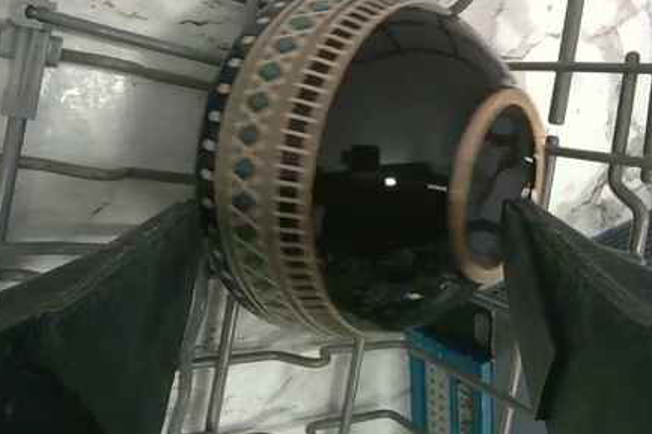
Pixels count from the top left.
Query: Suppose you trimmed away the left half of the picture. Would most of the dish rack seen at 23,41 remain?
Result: no
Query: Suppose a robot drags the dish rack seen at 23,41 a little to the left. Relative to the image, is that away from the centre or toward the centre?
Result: away from the centre
